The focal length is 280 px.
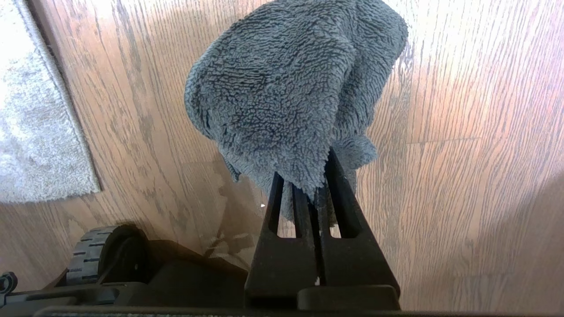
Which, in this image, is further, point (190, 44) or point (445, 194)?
point (445, 194)

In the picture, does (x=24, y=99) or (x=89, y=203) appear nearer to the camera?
(x=24, y=99)

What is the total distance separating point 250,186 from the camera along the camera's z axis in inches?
19.68

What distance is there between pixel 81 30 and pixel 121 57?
0.208 ft

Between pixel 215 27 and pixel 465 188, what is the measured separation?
1.625 feet

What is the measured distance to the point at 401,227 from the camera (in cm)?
52.6

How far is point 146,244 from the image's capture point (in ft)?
1.81

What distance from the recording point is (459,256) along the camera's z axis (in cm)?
55.9

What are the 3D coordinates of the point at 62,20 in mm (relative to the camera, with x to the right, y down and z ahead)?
(-319, -200, 400)

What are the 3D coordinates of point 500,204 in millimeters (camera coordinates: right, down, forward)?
(400, 83, 516)

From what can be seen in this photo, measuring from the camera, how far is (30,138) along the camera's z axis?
0.44 meters

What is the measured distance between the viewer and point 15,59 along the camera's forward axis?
397 mm

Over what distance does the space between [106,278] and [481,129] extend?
0.64 meters

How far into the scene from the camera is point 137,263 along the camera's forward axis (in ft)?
1.68

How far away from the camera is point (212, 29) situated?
406 mm

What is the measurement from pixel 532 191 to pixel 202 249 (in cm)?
62.8

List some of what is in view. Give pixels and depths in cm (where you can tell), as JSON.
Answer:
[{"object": "fuzzy grey-blue cloth", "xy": [286, 88]}, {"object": "wheel", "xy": [88, 259], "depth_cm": 42.4}, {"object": "floor", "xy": [463, 132], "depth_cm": 45.9}]

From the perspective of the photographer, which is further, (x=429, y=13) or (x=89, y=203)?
(x=89, y=203)
